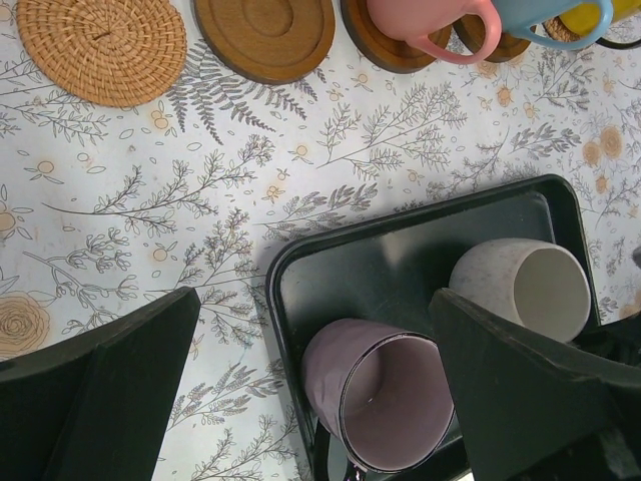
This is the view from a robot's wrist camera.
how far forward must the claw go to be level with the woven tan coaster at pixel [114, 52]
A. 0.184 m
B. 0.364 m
A. 0.184 m
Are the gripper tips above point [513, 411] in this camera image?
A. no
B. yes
B. yes
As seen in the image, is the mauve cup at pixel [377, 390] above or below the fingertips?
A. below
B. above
A. below
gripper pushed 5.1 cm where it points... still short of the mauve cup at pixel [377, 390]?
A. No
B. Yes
A. No
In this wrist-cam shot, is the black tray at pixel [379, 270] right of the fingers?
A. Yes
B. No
A. Yes
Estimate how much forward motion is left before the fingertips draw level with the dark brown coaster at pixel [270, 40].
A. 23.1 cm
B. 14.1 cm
A. 23.1 cm
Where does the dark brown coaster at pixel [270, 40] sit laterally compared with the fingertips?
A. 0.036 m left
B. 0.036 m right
A. 0.036 m left
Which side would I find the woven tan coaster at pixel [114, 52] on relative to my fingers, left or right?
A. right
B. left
B. left
